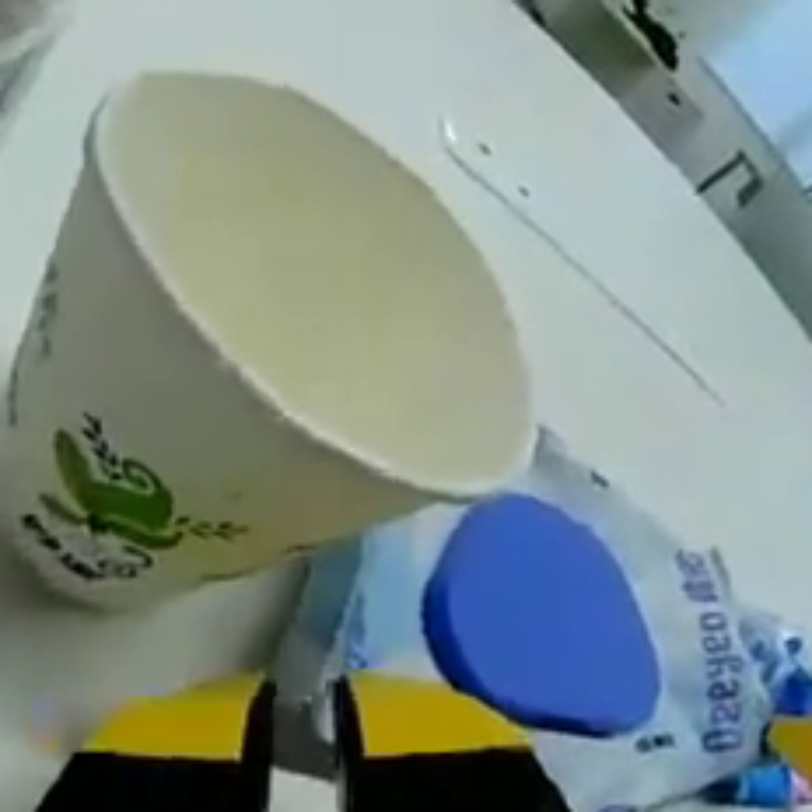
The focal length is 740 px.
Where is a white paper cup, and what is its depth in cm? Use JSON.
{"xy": [264, 236], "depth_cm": 12.0}
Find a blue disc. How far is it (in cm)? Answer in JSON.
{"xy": [537, 631], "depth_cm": 19.2}
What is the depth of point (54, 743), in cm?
11.2
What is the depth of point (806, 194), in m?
2.729
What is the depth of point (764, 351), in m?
0.722
